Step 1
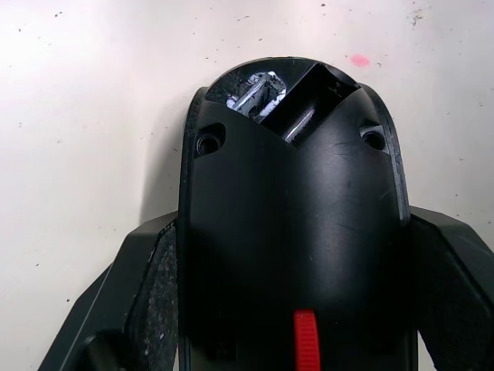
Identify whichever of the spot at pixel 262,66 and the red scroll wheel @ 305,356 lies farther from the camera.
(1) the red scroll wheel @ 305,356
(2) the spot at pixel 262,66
2

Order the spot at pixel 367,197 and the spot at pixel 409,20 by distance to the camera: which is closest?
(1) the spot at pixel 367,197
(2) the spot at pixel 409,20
1

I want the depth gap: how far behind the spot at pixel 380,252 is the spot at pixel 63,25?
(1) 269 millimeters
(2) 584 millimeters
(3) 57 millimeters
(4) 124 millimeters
3

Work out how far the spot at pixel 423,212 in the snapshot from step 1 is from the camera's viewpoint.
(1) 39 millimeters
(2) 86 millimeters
2

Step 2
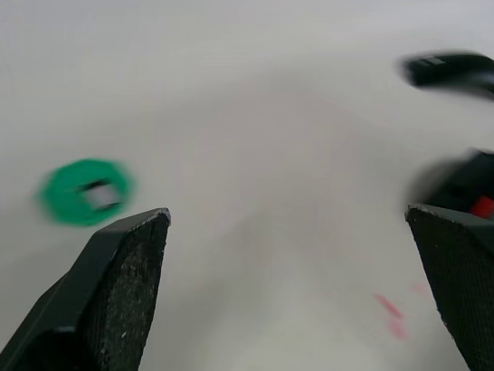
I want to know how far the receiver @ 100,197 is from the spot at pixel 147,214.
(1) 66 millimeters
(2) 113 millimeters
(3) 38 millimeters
2

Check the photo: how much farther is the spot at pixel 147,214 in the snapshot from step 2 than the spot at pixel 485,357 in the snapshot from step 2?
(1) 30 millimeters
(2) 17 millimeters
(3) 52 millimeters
1

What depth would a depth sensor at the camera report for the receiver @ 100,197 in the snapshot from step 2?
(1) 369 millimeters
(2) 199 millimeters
2

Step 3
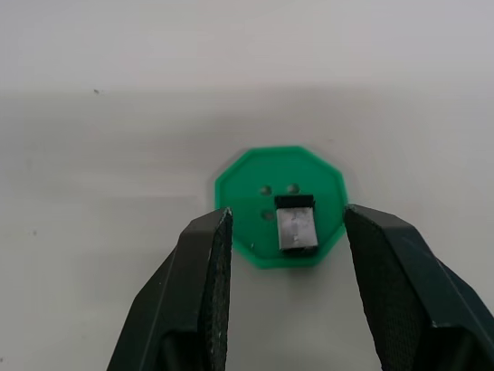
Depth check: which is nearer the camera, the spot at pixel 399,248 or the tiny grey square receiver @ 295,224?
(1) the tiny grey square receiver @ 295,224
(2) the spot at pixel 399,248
2

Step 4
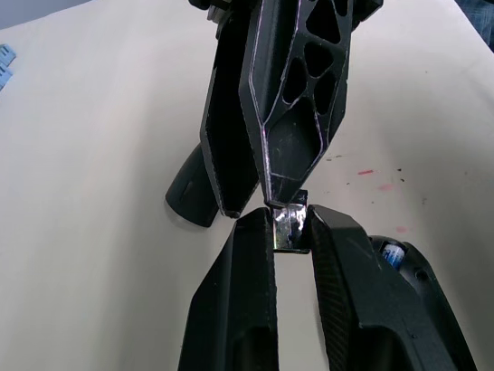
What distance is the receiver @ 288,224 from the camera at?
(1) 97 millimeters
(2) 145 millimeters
1

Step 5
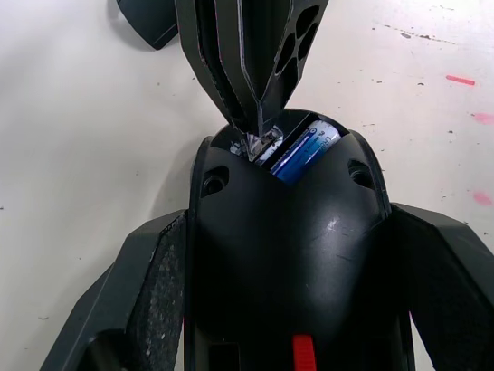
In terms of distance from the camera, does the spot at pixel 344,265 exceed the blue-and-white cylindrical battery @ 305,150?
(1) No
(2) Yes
1

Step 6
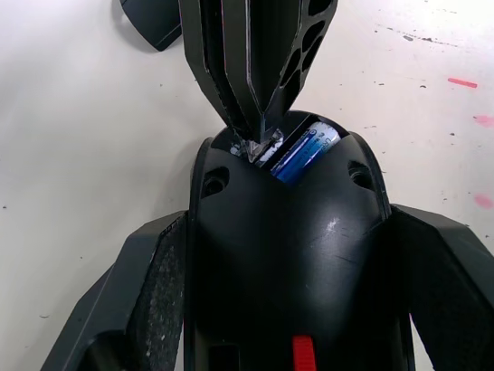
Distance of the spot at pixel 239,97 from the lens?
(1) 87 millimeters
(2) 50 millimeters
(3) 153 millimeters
1

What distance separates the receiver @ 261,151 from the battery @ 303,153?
13 millimeters

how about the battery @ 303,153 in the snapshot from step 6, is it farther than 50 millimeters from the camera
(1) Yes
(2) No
1

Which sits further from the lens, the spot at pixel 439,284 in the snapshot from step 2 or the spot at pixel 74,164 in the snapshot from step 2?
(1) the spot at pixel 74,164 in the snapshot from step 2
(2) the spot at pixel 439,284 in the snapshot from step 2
1

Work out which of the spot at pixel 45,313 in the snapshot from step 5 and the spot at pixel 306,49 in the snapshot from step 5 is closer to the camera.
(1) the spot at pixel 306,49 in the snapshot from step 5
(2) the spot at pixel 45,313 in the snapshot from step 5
1

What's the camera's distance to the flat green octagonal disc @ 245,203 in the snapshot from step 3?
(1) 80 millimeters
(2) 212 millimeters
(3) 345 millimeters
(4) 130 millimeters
4

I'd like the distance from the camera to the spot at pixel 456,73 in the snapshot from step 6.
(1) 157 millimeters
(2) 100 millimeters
1

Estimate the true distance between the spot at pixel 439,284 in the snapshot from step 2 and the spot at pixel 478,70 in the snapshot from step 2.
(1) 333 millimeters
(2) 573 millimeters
1

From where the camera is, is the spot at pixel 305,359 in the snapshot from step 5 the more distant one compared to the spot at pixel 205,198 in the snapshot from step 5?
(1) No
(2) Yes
1

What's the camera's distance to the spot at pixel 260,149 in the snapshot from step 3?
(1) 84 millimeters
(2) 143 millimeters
2

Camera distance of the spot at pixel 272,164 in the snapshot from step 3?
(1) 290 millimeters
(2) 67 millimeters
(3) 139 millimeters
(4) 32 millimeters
3

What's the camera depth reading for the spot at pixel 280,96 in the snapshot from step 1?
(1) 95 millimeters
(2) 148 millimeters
1

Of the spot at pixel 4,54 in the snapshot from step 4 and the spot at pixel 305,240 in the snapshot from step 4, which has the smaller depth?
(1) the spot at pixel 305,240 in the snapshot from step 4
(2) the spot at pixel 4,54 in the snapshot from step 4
1

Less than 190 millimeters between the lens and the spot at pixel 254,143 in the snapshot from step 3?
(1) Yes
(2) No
1

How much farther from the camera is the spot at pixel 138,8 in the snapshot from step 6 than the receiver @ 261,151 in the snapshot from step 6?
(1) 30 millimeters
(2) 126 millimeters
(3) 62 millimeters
3

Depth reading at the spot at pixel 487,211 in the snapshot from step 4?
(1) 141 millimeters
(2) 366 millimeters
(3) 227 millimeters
3

